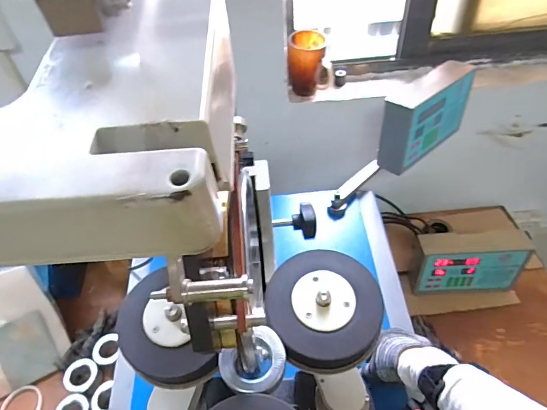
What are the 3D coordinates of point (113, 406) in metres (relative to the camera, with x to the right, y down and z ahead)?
(-0.249, 0.313, 0.596)

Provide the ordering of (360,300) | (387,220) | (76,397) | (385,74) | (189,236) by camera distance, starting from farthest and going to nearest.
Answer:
1. (387,220)
2. (385,74)
3. (76,397)
4. (360,300)
5. (189,236)

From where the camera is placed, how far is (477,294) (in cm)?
93.6

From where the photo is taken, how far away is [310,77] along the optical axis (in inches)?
32.31

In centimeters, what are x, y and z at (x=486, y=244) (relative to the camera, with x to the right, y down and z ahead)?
(44.6, 8.3, 82.4)

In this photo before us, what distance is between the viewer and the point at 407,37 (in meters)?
0.855

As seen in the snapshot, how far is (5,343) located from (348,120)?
2.922 feet

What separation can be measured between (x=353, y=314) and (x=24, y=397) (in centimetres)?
77.8

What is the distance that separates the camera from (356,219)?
779 millimetres

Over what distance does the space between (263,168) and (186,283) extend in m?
0.399

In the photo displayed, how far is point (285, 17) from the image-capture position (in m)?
0.777

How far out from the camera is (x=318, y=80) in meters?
0.845

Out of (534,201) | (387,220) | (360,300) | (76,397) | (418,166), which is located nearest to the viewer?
(360,300)

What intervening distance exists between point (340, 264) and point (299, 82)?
0.503 m

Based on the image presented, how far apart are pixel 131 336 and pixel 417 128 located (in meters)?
0.588

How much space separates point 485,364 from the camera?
80.6 centimetres

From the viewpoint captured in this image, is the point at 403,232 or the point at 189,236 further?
the point at 403,232

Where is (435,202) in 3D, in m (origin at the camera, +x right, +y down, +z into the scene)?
(0.614, -0.009, 1.481)

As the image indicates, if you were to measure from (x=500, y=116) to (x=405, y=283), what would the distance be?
452 millimetres

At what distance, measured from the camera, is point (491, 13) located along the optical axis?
0.841 m

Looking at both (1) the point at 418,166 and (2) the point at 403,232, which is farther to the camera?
(1) the point at 418,166

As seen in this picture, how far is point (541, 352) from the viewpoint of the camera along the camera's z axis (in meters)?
0.827

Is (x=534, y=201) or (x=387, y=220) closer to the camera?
(x=387, y=220)
